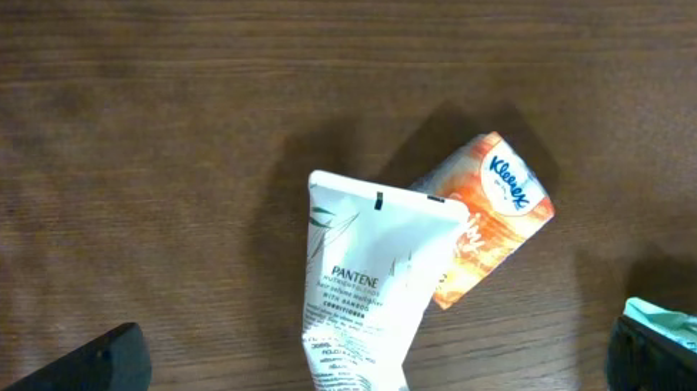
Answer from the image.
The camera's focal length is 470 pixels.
Question: What is the current distance between the fingertips and the orange packet?
A) 0.137 m
B) 0.247 m
Answer: A

